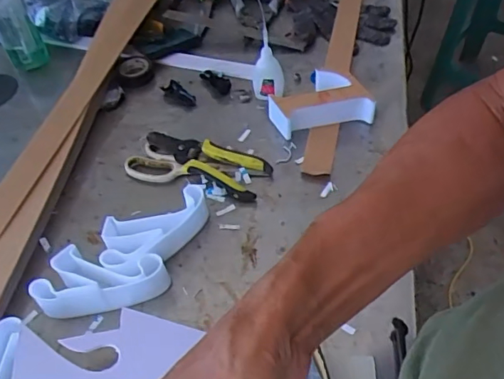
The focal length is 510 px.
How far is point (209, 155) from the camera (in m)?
0.665
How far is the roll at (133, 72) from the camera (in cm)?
81.2
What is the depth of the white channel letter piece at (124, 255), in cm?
57.1
